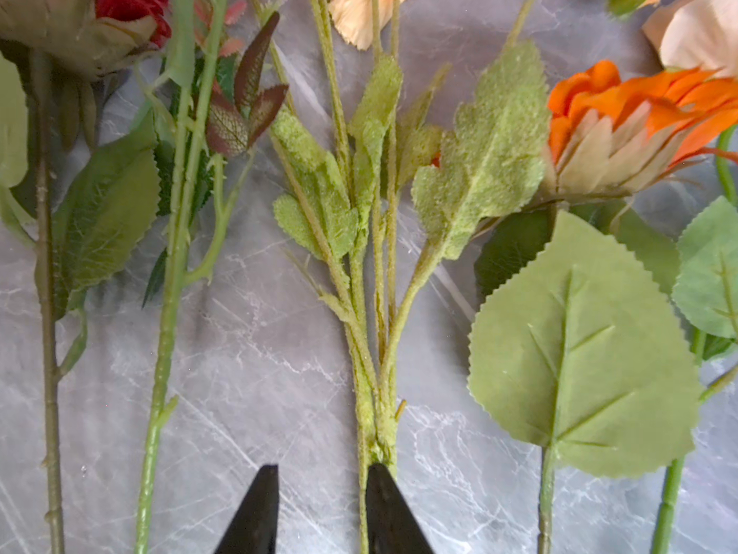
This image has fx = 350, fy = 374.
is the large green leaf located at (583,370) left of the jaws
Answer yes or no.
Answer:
no
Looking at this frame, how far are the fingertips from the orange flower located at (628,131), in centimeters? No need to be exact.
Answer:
13 cm
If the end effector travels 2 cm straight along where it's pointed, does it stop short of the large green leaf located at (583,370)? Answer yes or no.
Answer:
yes
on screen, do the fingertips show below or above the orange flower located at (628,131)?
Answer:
below
